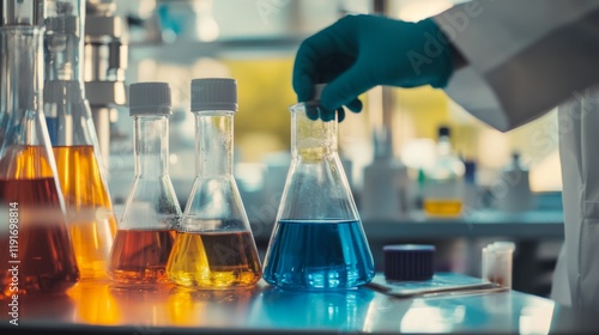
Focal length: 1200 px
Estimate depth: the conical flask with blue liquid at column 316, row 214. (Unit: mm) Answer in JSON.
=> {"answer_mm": 1098}
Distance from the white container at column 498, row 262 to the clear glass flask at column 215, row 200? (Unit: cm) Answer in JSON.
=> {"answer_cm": 29.5}
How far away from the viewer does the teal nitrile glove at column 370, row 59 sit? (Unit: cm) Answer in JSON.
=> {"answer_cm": 119.1}
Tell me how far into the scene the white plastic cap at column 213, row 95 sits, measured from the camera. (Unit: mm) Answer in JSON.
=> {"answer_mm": 1072}
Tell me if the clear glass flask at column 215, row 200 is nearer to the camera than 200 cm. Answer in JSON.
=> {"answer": true}
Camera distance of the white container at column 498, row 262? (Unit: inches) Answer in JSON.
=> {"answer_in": 46.9}
